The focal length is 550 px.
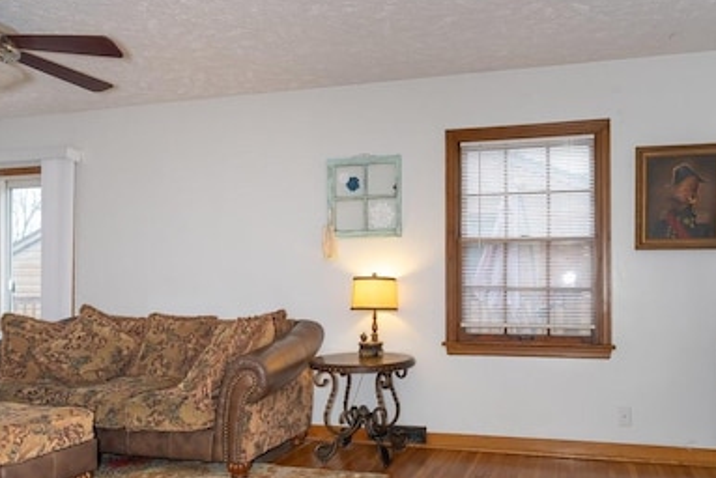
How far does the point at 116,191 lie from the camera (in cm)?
486

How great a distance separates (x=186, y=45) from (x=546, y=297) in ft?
9.14

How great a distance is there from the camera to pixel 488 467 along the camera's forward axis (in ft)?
10.6

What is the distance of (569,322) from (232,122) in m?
2.96

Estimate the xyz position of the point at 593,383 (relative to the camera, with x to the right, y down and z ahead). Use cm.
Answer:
(154, 95, 338)

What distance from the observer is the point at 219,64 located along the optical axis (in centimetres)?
385

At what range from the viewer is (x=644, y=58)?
11.3 feet

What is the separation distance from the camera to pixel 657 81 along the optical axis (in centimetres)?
341

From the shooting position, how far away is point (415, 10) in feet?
9.81

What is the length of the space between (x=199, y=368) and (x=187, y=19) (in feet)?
6.55

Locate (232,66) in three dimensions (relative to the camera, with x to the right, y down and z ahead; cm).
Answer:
(-81, -113, 387)

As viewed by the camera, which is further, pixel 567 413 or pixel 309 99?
pixel 309 99

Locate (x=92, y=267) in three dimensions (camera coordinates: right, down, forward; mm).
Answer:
(-2197, 264, 4875)

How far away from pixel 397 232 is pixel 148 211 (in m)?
2.14

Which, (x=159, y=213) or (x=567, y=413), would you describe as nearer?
(x=567, y=413)

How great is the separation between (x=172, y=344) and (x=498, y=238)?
95.2 inches

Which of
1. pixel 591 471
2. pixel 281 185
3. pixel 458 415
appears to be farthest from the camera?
pixel 281 185

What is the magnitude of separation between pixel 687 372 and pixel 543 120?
1879 millimetres

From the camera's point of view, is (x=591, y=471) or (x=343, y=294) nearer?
(x=591, y=471)

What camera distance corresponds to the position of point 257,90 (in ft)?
14.3

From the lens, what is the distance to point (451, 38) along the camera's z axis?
3.31 m

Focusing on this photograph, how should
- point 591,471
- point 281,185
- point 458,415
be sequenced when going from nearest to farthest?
point 591,471 → point 458,415 → point 281,185

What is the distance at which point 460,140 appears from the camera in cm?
383
